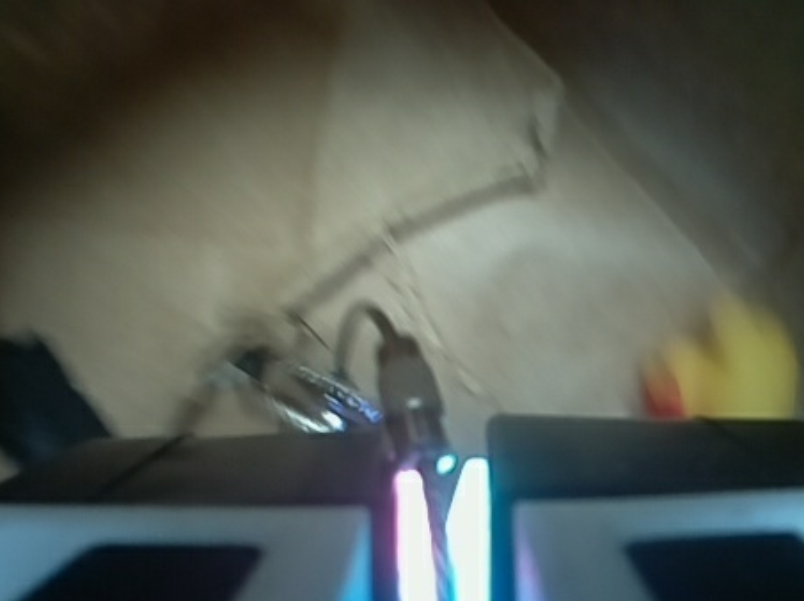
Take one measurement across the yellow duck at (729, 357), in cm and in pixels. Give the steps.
Actual size ≈ 4.1 cm
Endpoints: (650, 357), (797, 357)
Size in the image = 797 - 650 = 147 px
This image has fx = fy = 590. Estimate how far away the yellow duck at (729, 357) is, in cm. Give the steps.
Depth = focal length · actual size / size in the image = 590 · 4.1 / 147 = 16.5 cm
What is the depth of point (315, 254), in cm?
15.7
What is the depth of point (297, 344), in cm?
15.4
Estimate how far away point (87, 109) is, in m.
0.160
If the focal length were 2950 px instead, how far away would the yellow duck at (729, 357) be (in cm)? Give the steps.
Depth = focal length · actual size / size in the image = 2950 · 4.1 / 147 = 82.3 cm
